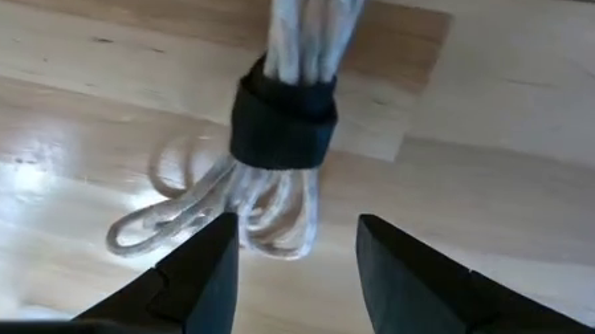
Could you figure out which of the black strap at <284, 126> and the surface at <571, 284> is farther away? surface at <571, 284>
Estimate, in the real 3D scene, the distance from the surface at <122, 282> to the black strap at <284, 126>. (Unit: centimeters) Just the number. 17.5
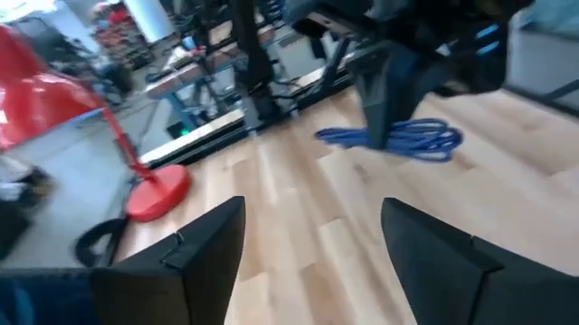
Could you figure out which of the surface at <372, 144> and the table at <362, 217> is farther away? table at <362, 217>
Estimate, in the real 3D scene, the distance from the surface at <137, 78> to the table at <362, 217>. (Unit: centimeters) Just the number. 598.7
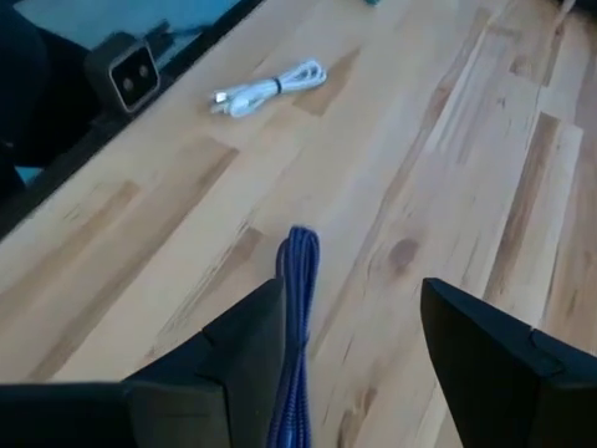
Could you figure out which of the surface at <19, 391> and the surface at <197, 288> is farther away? surface at <197, 288>
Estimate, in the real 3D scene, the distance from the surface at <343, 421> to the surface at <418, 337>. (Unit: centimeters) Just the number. 7.3
